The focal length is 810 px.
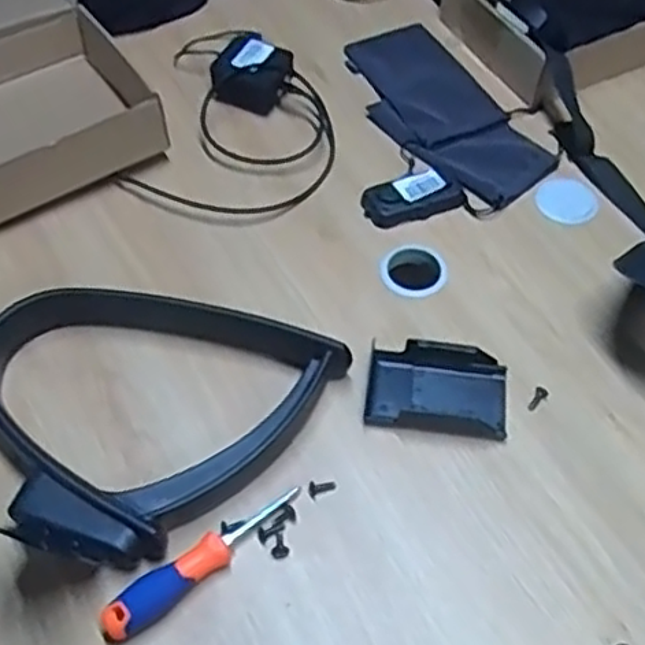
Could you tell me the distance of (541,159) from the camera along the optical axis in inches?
36.74

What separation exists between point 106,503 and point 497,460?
0.335 meters

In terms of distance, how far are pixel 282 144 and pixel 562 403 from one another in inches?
18.71

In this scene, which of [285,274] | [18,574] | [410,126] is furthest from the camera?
[410,126]

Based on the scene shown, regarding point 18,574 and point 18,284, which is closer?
point 18,574

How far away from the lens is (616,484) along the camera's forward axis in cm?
69.4

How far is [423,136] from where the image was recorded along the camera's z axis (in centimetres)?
96.6

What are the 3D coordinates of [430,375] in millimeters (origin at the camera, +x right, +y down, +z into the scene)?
(102, 50, 755)

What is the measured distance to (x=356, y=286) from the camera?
32.45 inches

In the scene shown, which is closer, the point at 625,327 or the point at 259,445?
the point at 259,445

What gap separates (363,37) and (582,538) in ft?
2.316

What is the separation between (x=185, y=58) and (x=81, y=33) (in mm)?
126

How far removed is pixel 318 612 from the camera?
627mm

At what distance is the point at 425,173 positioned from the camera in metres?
0.892

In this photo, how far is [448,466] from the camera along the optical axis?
707 millimetres

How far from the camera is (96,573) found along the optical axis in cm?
64.3

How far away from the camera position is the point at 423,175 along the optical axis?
0.890 metres

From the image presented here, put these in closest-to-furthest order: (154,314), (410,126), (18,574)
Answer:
1. (18,574)
2. (154,314)
3. (410,126)

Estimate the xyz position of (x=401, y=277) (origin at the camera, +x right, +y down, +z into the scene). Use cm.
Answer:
(8.2, -4.6, 83.9)

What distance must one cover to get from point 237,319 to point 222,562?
0.727 ft

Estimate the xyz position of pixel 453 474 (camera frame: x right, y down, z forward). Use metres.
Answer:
(0.116, 0.134, 0.704)

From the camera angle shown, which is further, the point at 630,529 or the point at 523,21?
the point at 523,21

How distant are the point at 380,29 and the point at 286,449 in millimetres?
633
